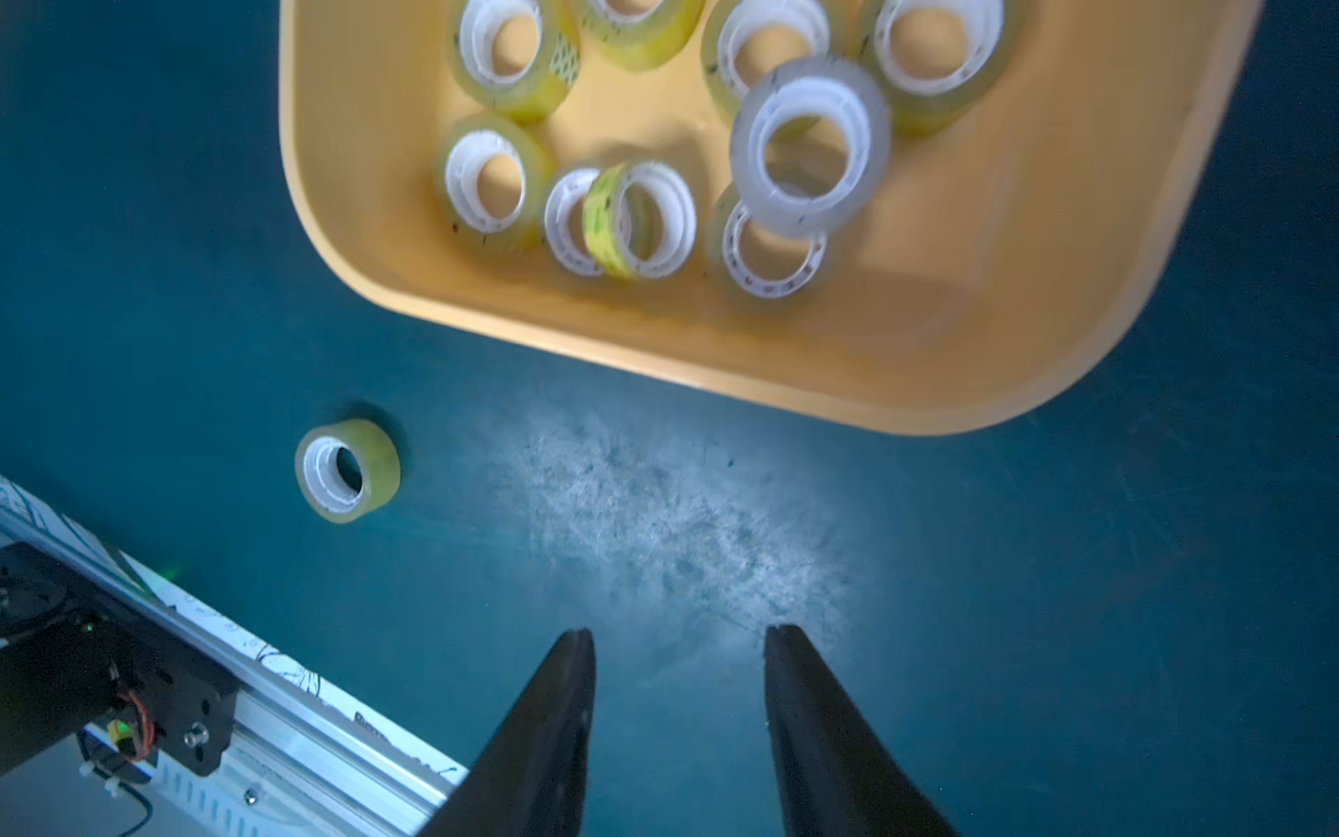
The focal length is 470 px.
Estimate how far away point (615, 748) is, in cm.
23.2
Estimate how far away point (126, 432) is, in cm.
28.0
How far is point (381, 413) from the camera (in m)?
0.23
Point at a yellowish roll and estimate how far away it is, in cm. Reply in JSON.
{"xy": [485, 137], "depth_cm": 18.6}
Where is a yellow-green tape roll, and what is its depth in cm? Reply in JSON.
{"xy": [927, 102], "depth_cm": 14.6}
